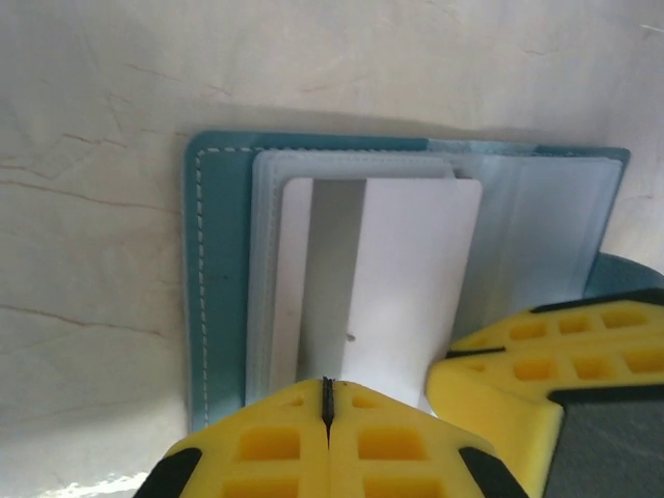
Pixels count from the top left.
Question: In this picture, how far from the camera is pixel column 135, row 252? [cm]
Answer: 7.8cm

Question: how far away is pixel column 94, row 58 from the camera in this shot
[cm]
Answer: 6.5cm

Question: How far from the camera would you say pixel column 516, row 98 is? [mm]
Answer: 117mm

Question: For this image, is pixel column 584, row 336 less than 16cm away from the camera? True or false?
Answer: true

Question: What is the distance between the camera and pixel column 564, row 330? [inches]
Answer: 4.6in

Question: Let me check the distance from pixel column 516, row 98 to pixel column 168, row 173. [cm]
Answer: 9.9cm

